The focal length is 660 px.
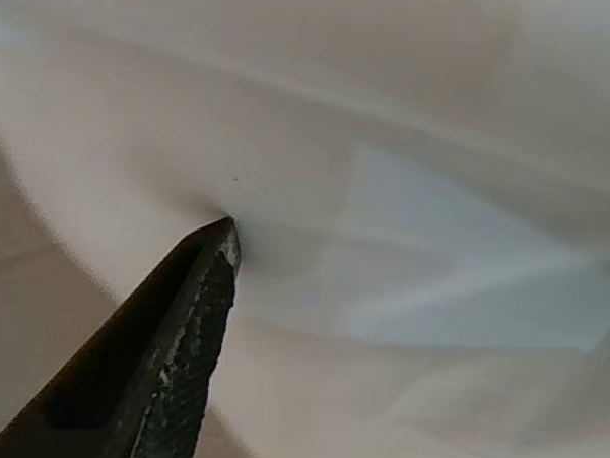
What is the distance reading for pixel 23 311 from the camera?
2.668 ft

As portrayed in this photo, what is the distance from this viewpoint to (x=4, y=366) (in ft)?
2.647

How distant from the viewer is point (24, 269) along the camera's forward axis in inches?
32.33

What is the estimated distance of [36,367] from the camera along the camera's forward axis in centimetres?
80.2
